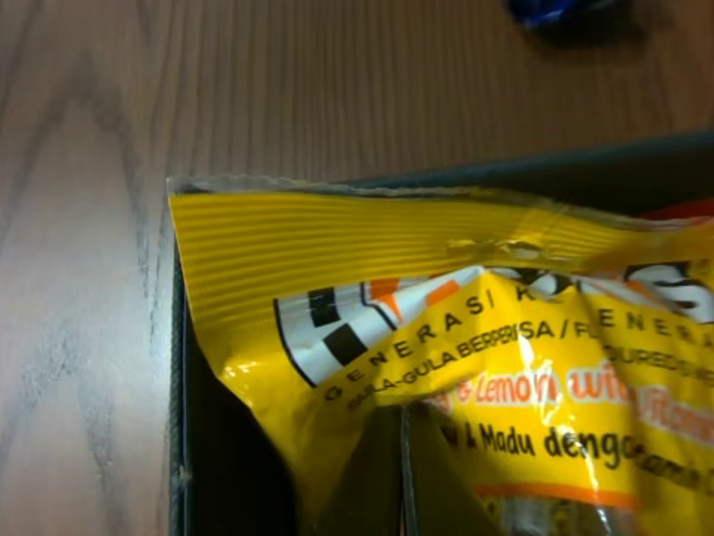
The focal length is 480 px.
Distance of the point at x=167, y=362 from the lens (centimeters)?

17.1

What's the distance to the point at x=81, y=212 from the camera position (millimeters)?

193

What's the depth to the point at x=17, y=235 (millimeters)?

201

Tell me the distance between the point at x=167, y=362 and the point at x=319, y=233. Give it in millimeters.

111

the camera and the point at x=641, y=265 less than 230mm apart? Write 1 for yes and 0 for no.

1

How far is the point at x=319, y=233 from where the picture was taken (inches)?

3.3

